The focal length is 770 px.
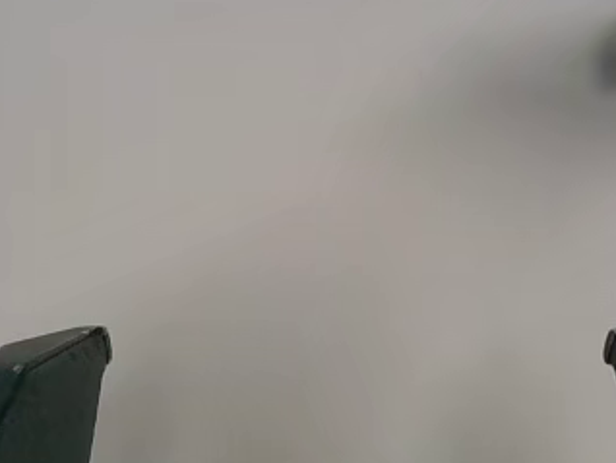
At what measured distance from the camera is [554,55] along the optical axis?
0.261 meters

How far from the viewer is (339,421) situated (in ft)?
0.514

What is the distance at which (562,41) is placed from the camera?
0.266 metres

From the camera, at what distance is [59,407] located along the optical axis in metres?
0.081

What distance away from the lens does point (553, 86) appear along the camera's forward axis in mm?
248
